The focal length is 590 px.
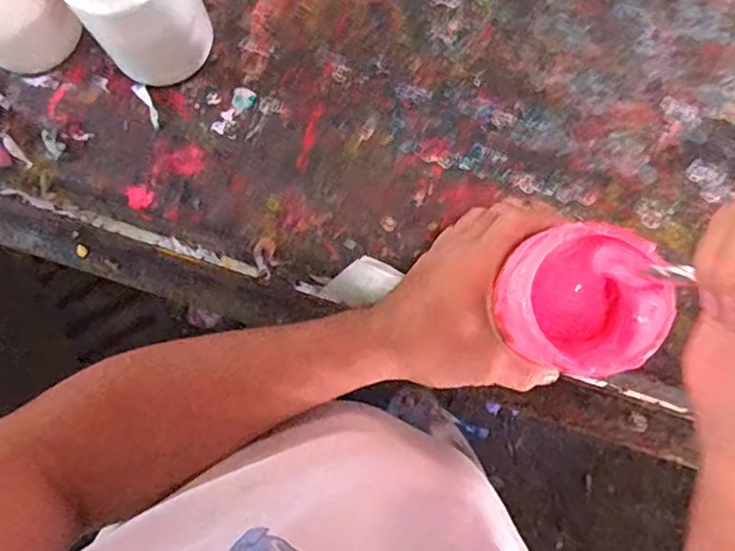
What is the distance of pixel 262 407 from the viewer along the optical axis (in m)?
0.39

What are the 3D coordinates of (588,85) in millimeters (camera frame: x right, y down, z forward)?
(204, -177, 542)

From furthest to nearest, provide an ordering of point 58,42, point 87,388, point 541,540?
point 541,540, point 58,42, point 87,388

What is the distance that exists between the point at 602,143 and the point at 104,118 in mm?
455

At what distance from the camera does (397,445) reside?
1.360ft

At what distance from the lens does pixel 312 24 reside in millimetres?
540

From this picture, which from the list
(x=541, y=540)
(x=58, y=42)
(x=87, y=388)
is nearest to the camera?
(x=87, y=388)

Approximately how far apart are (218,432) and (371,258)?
20.7 centimetres

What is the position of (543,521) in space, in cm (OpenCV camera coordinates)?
(37.4, 52.1, 132.4)

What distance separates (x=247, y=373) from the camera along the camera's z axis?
0.39 m

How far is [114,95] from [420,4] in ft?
0.99

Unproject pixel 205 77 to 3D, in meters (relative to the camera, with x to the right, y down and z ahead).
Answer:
(-0.152, -0.185, 0.530)

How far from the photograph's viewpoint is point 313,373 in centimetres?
39.9

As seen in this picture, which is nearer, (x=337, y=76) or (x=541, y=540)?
(x=337, y=76)

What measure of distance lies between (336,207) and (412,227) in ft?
0.23

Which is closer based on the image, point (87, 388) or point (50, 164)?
point (87, 388)

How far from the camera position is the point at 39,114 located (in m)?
0.52

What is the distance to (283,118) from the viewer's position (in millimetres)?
529

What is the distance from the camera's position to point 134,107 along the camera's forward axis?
0.52 meters

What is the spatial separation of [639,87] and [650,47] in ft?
0.14

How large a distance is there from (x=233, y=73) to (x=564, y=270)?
1.128ft

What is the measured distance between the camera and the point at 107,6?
15.53 inches

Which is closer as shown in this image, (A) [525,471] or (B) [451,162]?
(B) [451,162]
